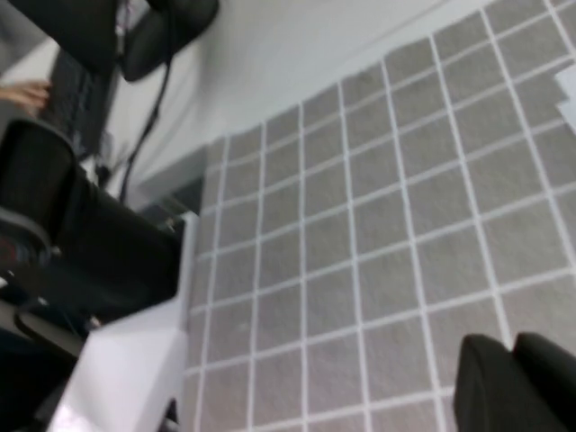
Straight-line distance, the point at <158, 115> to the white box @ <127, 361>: 12.4 inches.
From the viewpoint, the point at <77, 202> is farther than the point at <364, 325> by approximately 2.3 inches.
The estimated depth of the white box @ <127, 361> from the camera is 17.6 inches.
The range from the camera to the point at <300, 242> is 15.7 inches.
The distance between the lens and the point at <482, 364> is 3.9 inches.
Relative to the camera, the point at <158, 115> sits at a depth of 25.5 inches.
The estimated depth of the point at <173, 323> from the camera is 17.1 inches.
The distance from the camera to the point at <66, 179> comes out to 15.2 inches.
